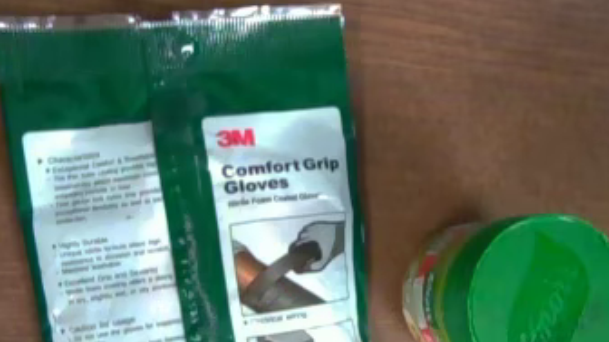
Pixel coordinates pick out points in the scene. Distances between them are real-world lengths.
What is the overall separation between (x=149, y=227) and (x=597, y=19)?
0.250 meters

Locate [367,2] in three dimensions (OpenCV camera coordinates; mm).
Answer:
(31, -81, 292)

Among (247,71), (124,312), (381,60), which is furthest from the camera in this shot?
(381,60)

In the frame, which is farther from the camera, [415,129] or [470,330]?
[415,129]

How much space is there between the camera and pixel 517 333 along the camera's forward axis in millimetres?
188

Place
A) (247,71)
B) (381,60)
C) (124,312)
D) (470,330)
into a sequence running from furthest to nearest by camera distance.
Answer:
(381,60), (247,71), (124,312), (470,330)

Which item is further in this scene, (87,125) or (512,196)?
(512,196)

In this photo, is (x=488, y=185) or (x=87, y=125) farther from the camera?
(x=488, y=185)

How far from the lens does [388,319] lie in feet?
0.880

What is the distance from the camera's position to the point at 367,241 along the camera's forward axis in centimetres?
27.3

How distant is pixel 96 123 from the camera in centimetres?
25.7

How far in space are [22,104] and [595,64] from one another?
0.271 m

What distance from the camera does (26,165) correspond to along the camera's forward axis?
0.830 feet

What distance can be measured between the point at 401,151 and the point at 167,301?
0.125 metres

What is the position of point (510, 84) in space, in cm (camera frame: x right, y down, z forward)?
(10.5, -4.5, 29.4)

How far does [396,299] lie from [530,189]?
8.9 centimetres

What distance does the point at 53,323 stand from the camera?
0.802 feet

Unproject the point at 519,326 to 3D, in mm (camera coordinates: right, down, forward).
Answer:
(73, 53, 189)

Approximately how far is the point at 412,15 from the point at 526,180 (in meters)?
0.100

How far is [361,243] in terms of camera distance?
10.53 inches

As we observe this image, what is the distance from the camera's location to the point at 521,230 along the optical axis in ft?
0.635

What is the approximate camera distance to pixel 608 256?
19.5 centimetres
